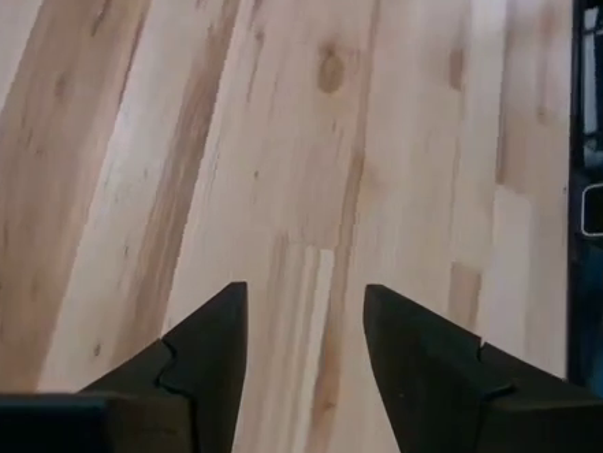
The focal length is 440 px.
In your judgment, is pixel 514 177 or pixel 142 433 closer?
pixel 142 433

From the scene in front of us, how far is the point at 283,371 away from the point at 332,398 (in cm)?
3.6

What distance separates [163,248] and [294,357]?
91 mm

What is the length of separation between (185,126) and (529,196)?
11.22 inches

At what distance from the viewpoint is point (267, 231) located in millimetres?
239

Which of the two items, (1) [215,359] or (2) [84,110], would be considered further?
(2) [84,110]

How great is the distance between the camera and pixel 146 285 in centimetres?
20.1

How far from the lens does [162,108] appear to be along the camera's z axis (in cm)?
21.8

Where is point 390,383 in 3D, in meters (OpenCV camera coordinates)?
(0.018, 0.032, 0.090)

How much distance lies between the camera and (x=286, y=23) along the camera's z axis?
10.48 inches

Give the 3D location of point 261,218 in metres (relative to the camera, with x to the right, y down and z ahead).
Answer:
(-0.022, -0.004, 0.238)

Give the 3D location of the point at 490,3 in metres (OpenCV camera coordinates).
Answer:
(0.157, -0.186, 0.383)

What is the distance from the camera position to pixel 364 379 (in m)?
0.258

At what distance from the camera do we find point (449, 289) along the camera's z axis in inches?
12.04

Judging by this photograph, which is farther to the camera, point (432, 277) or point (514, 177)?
point (514, 177)

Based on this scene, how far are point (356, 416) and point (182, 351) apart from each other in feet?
0.684

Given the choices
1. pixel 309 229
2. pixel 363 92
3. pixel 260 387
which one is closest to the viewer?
pixel 260 387

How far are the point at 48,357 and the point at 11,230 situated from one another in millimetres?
55

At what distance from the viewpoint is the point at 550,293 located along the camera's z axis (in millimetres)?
365

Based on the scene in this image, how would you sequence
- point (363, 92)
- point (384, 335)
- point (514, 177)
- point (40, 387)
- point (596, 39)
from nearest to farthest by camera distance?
point (384, 335) < point (40, 387) < point (363, 92) < point (514, 177) < point (596, 39)

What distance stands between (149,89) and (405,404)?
0.629 feet

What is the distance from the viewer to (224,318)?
0.272 feet

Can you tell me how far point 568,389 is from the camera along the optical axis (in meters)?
0.063
